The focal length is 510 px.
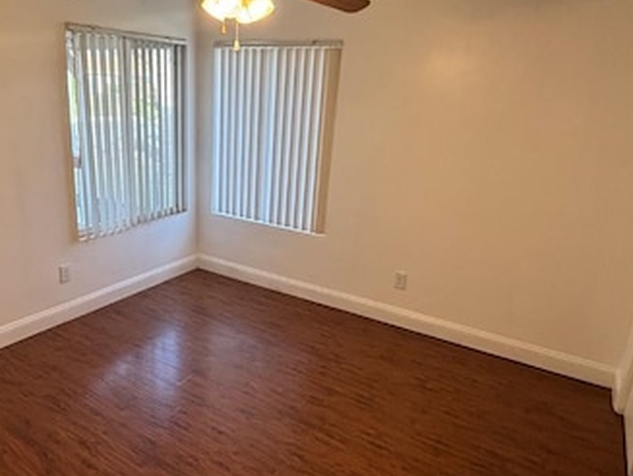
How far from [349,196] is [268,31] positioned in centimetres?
134

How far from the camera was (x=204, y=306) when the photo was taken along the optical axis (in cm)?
381

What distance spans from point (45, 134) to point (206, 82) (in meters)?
1.48

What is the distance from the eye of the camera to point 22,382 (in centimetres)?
265

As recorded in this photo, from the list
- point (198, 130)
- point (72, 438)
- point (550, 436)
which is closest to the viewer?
point (72, 438)

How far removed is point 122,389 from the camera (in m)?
2.70

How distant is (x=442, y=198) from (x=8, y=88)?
271 centimetres

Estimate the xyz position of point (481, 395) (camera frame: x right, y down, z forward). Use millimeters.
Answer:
(903, 900, 3041)

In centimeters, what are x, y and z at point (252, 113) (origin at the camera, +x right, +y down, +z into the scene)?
(-53, -97, 393)

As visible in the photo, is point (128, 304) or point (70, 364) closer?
point (70, 364)

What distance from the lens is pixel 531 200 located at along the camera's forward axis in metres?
3.22

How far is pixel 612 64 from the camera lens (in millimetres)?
2893

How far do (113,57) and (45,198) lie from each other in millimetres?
1041

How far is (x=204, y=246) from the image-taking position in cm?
449

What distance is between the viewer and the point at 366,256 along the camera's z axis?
12.4 feet

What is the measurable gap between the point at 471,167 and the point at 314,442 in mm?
1919

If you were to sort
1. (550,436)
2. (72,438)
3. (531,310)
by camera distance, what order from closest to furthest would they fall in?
(72,438) < (550,436) < (531,310)

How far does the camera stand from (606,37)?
2.88m

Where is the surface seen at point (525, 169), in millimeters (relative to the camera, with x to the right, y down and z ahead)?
(1200, -404, 3197)

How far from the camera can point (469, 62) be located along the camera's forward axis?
3199 mm

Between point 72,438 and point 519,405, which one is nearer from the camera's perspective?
point 72,438

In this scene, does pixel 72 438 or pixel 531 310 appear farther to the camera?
pixel 531 310

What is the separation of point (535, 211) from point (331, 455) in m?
1.88
